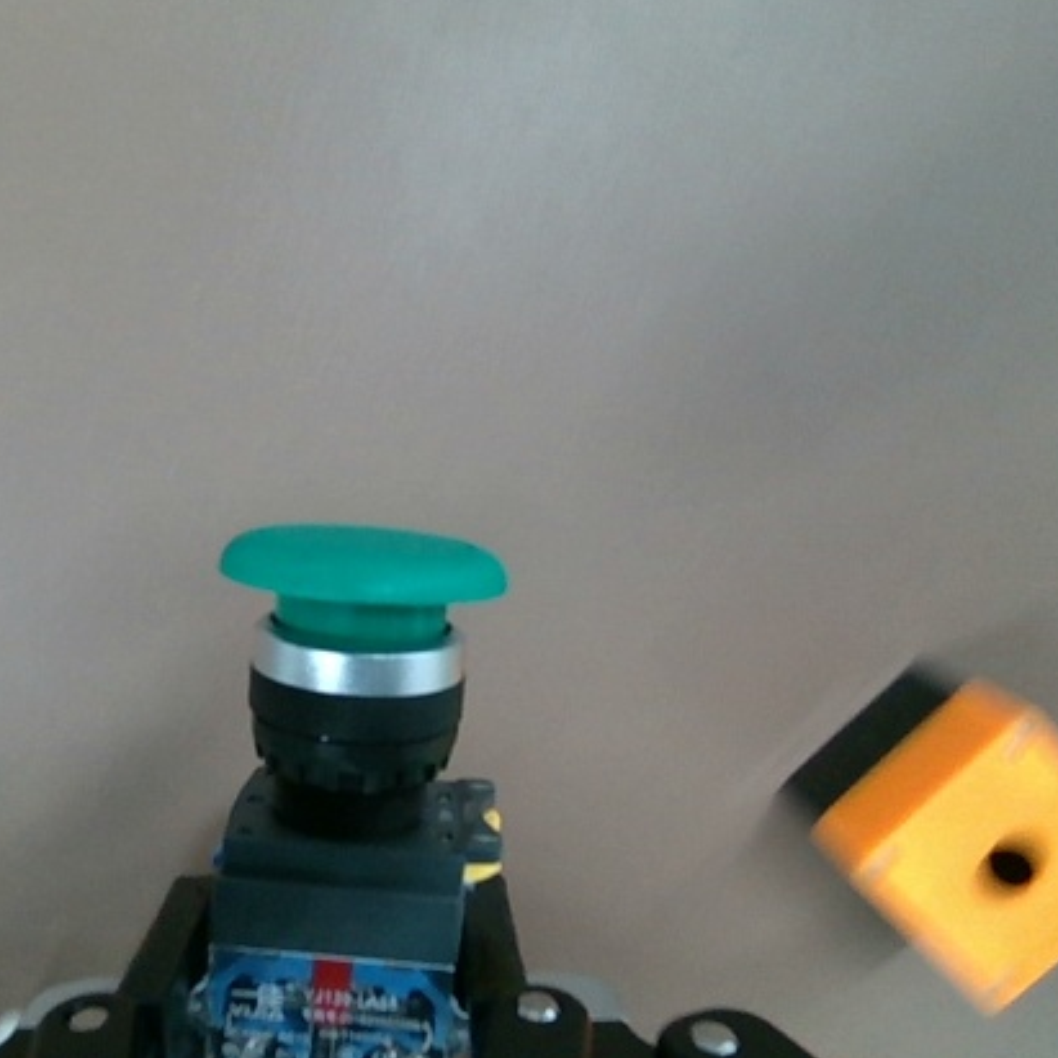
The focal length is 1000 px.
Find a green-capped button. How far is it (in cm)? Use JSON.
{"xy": [359, 590], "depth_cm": 13.7}
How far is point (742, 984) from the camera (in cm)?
39.5
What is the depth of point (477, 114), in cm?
32.5
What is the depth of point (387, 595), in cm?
13.7
